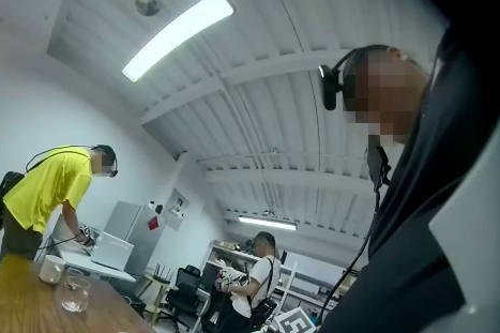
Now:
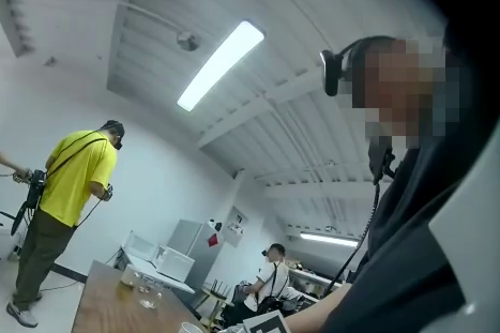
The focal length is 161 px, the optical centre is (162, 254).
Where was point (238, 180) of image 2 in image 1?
[180, 162]
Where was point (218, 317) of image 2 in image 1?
[164, 301]
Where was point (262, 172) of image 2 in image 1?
[205, 156]
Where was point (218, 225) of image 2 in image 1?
[159, 207]
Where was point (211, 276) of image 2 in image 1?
[153, 261]
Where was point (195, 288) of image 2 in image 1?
[136, 275]
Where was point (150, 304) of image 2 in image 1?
[76, 306]
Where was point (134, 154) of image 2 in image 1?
[67, 127]
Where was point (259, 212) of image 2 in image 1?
[200, 196]
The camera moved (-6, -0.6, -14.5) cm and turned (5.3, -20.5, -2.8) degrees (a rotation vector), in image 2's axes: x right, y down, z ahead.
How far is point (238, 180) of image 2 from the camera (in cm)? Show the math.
Match in image 1: (180, 162)
Lens distortion: too large to triangulate
Depth by eye ≈ 255.2 cm
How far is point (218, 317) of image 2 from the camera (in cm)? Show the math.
Match in image 1: (164, 301)
Lens distortion: small
Without the rotation = (164, 301) rotated by (-5.3, 20.5, 2.8) degrees = (223, 323)
Parallax in y = 323 − 317 = 6 px, too small to triangulate
Depth by eye ≈ 282.5 cm
